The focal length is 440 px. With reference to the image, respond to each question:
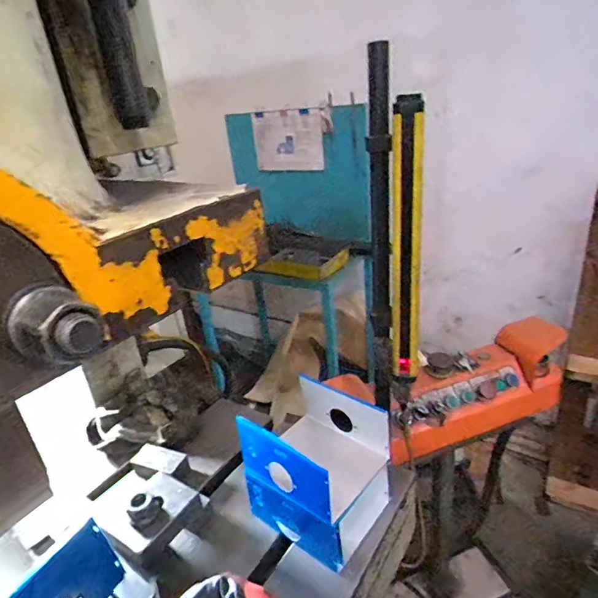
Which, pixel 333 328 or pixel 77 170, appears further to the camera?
pixel 333 328

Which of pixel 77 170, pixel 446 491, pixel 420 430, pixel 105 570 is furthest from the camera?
pixel 446 491

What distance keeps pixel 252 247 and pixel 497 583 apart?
1497mm

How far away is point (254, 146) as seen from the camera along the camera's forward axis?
1.716m

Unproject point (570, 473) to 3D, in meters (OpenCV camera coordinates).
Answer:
(1.075, 0.691, 1.730)

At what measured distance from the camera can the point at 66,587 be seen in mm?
404

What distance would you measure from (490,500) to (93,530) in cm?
164.4

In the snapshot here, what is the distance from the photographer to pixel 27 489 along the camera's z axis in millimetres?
422

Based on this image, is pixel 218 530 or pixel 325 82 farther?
pixel 325 82

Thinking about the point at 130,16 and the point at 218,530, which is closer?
the point at 130,16

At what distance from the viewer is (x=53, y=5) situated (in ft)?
1.328

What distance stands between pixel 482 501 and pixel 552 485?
255 mm

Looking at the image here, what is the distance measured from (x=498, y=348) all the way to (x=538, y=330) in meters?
0.148

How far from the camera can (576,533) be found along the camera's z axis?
5.115 feet

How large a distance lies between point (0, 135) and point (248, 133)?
155.3 cm

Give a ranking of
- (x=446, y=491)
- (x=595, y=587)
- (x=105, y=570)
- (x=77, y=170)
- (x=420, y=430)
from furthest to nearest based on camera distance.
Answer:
1. (x=446, y=491)
2. (x=595, y=587)
3. (x=420, y=430)
4. (x=105, y=570)
5. (x=77, y=170)

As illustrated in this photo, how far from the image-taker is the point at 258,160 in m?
1.745

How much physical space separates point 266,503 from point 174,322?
25.96 inches

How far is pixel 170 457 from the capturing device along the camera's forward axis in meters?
0.688

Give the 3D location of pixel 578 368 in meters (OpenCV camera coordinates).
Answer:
(0.880, 0.220, 1.380)

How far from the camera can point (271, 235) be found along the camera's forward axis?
168.5 cm

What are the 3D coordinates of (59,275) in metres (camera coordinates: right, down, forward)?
(-0.123, -0.012, 0.225)

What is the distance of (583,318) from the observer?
175.4cm
